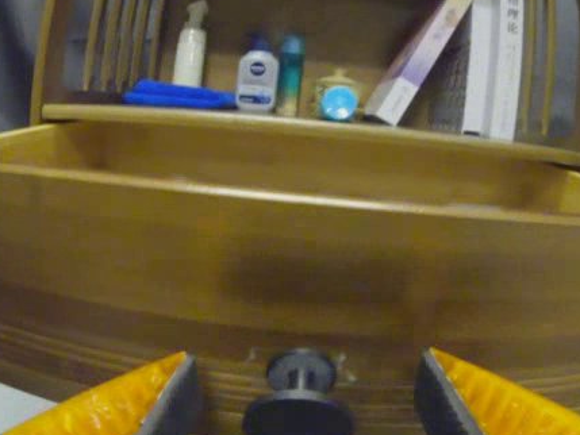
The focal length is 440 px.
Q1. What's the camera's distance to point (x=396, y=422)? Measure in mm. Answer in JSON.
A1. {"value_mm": 159}

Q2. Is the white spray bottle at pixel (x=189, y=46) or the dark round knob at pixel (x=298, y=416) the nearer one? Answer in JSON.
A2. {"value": "dark round knob"}

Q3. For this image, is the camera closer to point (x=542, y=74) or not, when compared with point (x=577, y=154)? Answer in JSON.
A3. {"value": false}

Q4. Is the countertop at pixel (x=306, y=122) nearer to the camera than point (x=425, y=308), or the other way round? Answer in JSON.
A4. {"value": "point (x=425, y=308)"}

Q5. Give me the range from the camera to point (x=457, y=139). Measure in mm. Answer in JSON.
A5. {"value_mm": 369}

